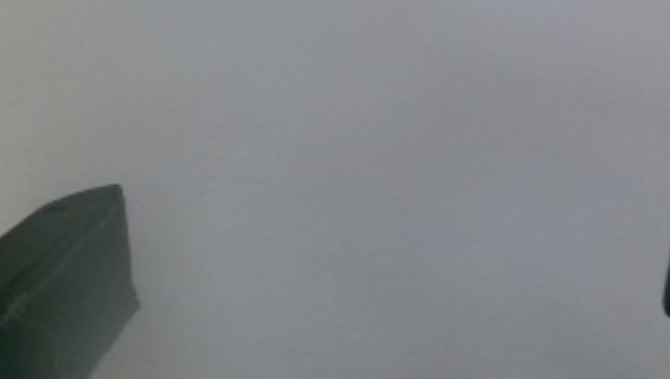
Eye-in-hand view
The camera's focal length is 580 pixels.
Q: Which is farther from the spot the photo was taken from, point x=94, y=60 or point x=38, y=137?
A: Between point x=94, y=60 and point x=38, y=137, the object deeper in the scene is point x=94, y=60.
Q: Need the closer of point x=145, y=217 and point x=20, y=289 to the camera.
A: Of point x=145, y=217 and point x=20, y=289, the camera is closer to point x=20, y=289.
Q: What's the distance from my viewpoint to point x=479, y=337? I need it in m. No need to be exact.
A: From the lens, point x=479, y=337 is about 0.17m away.
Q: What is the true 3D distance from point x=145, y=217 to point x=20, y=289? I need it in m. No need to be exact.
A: The real-world distance between point x=145, y=217 and point x=20, y=289 is approximately 0.15m.
